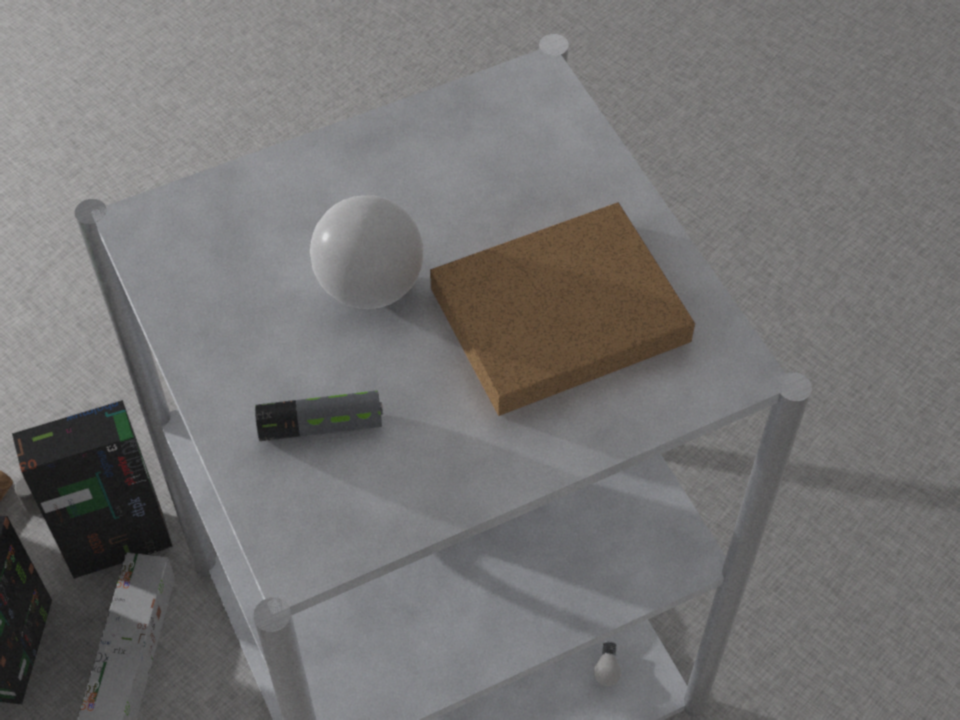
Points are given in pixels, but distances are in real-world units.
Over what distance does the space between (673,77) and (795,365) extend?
0.388 meters

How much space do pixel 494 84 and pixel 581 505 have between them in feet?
1.035

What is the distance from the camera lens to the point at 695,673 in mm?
1277

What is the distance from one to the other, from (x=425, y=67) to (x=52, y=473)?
2.285 feet

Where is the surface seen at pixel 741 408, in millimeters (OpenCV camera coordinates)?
(151, 28, 914)

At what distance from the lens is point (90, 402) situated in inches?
59.57

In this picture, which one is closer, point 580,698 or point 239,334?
point 239,334

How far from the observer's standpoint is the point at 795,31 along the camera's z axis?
1781mm

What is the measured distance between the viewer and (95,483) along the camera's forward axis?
4.263ft

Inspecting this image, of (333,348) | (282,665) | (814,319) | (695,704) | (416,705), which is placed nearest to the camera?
(282,665)

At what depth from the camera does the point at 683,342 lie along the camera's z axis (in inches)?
36.78

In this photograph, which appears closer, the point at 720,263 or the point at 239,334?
the point at 239,334

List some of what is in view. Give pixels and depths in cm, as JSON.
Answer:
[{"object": "box", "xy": [93, 488], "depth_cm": 130.4}, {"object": "ball", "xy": [366, 252], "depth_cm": 90.0}]

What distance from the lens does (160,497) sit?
1457 mm

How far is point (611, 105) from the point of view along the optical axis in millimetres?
1720

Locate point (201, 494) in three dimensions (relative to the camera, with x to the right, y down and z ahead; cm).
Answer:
(-20.4, 9.9, 116.5)

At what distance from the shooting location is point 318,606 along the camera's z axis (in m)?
1.116

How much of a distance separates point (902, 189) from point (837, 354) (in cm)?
22.6
